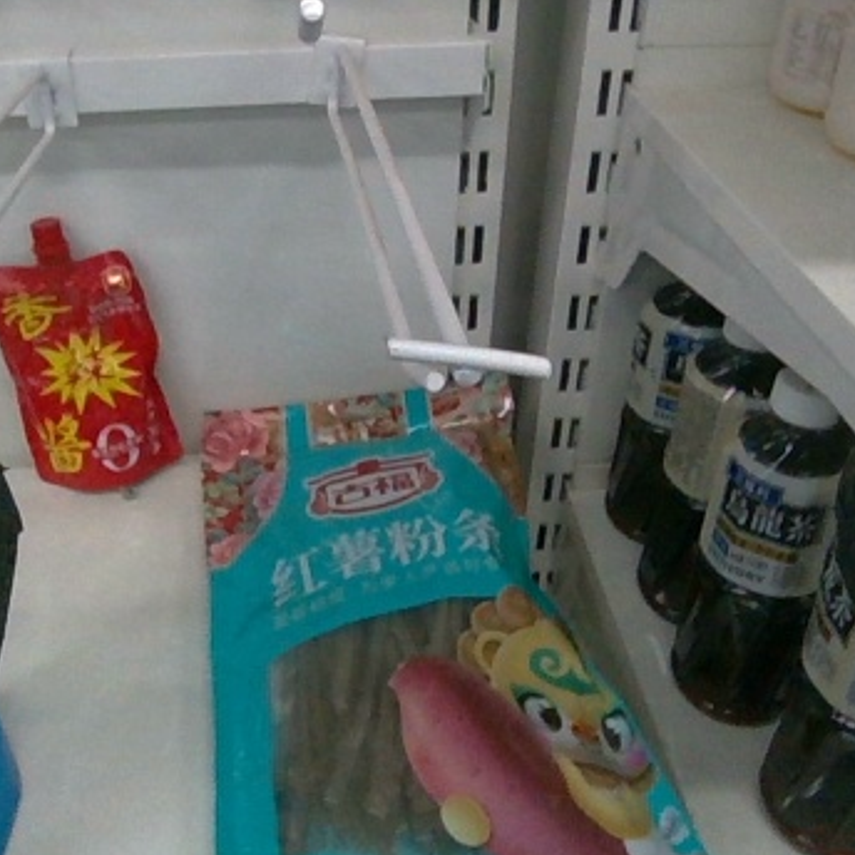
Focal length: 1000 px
How far is it, along the gripper's heading, from the fingertips to the teal noodle packet at (384, 640)?
Looks like 25.2 centimeters.
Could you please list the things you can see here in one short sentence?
There is a red spouted pouch, a teal packet of sweet potato noodles, several dark bottles with pale labels, white shelves and metal display hooks.
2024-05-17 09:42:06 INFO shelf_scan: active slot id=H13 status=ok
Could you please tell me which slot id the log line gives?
Slot H13
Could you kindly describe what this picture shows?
It shows a store-style display where a red pouch and a teal noodle packet lean against a white back panel below metal hooks, with dark bottled drinks on a shelf to the right.
What is the up/down distance the TCP must travel in the tool frame to align with the teal noodle packet at (384, 640)?
Offset is 31.4 centimeters down.
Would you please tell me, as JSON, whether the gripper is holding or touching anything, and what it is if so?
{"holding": null, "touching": null}
